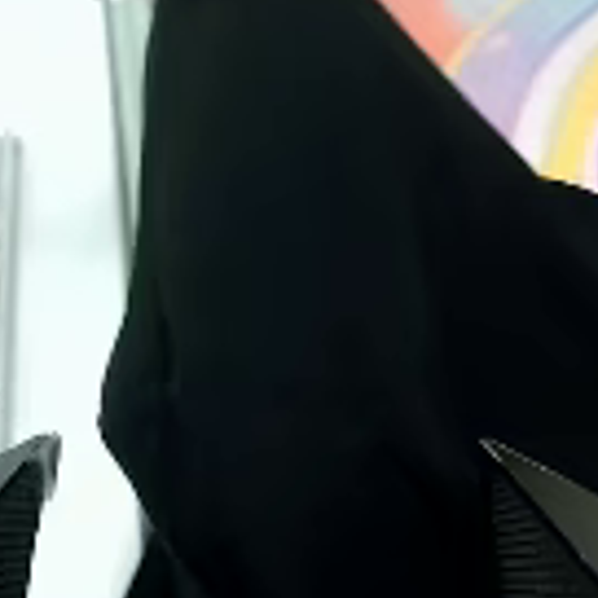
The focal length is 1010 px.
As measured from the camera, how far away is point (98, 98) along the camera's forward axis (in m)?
0.84

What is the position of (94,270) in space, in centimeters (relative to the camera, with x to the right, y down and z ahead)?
(-13.6, -1.9, 66.6)

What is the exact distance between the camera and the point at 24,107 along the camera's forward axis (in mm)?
871

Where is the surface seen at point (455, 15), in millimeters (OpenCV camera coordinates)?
(108, -198, 724)

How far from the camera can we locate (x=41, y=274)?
2.234 feet

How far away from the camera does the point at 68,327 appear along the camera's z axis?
2.069ft

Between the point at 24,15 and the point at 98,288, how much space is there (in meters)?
0.48

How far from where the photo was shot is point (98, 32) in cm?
92.4

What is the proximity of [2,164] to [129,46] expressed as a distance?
168 millimetres

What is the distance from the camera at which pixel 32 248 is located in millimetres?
708

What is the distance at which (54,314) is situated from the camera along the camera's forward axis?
0.64m

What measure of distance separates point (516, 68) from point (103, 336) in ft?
1.02

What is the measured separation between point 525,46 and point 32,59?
478mm

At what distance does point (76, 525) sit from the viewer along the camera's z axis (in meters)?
0.51

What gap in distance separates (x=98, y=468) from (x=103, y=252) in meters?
0.19

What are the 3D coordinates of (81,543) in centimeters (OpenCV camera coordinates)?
(-11.1, 12.4, 50.2)

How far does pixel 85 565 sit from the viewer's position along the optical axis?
0.49 meters
